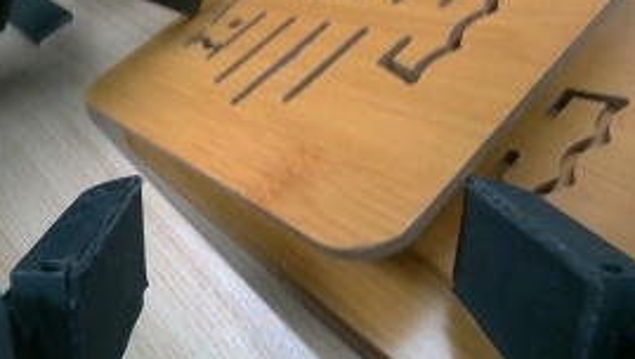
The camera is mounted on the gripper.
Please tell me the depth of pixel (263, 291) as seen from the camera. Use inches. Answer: I'd say 5.2 in.
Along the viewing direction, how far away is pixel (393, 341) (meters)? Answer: Close to 0.114 m.
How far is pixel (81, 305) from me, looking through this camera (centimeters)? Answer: The camera is 6.3 cm from pixel (81, 305).
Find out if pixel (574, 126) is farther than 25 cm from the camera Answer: No.
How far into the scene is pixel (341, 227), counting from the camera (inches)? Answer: 3.8 in or so.
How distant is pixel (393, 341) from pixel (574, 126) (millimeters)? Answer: I'd say 75 mm.
